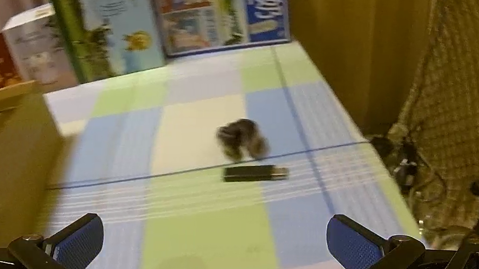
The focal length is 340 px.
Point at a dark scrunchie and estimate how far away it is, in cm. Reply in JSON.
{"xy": [242, 137], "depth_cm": 47.0}
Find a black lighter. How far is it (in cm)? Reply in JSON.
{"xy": [255, 173], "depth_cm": 44.3}
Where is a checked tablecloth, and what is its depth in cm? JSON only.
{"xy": [198, 139], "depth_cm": 52.6}
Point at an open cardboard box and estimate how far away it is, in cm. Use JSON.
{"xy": [1, 157], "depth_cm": 36.8}
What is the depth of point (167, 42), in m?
0.74
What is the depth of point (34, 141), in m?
0.46
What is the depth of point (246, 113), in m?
0.56
